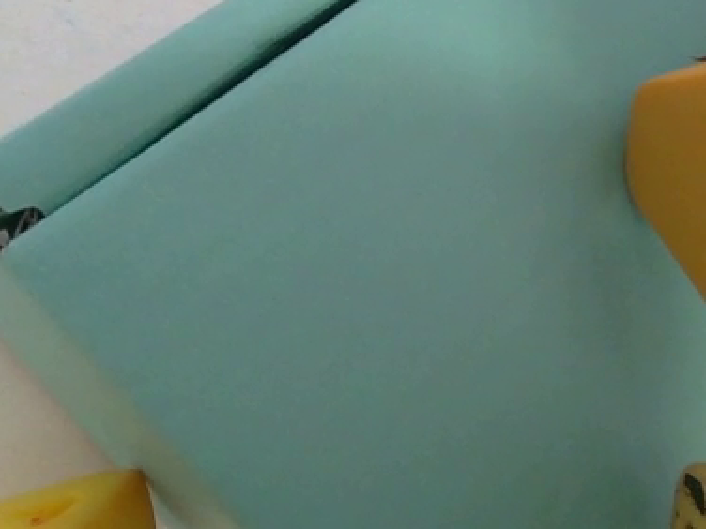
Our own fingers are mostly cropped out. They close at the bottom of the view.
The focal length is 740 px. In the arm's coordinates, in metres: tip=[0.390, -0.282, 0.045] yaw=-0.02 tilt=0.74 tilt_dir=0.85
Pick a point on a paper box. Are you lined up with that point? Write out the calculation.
Paper box: at (393, 327)
Where the gripper would land if it went straight down: (418, 505)
Error right in the image ≈ -0.009 m
Error up in the image ≈ 0.023 m
Image right, in the arm's axes = (cos(yaw), sin(yaw)) = (cos(-0.02), sin(-0.02)) = (1.000, -0.020)
Image up, in the arm's axes = (-sin(yaw), cos(yaw)) = (0.020, 1.000)
Move = error right × image right + error up × image up = -0.009 × (1.000, -0.020) + 0.023 × (0.020, 1.000) = (-0.009, 0.023) m
New position = tip + move = (0.390, -0.282) + (-0.009, 0.023) = (0.381, -0.259) m
Distance to move = √((-0.009)² + 0.023²) = 0.025 m
Lined up (within 0.02 m)? 0.025 ≥ 0.02, so no
